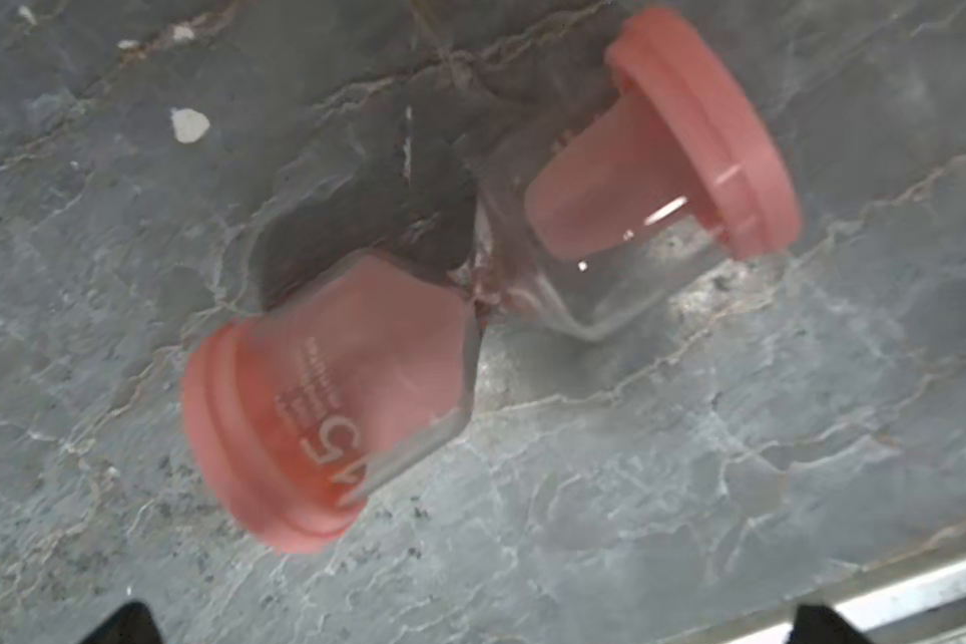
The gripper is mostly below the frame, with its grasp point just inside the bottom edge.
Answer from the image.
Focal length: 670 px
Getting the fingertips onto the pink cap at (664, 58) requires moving twenty-five millimetres right, sixty-seven millimetres up and forty millimetres forward.
